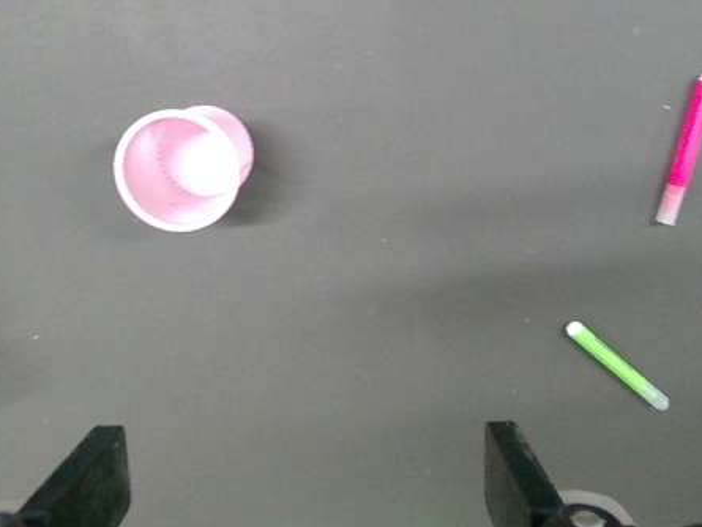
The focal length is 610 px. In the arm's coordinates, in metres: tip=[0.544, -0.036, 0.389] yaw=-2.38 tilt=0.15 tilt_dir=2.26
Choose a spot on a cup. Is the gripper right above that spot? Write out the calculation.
Cup: pixel (182, 161)
Where the gripper would land: (340, 198)
Offset right in the picture ≈ -0.138 m
Offset up in the picture ≈ 0.036 m
Picture right, in the arm's axes = (cos(yaw), sin(yaw)) = (cos(-2.38), sin(-2.38)) = (-0.724, -0.690)
Picture up, in the arm's axes = (-sin(yaw), cos(yaw)) = (0.690, -0.724)
Move = offset right × picture right + offset up × picture up = -0.138 × (-0.724, -0.690) + 0.036 × (0.690, -0.724) = (0.125, 0.069) m
New position = tip + move = (0.544, -0.036) + (0.125, 0.069) = (0.669, 0.033) m
Length of the move = √(0.125² + 0.069²) = 0.143 m
Lined up (within 0.02 m)? 0.143 ≥ 0.02, so no
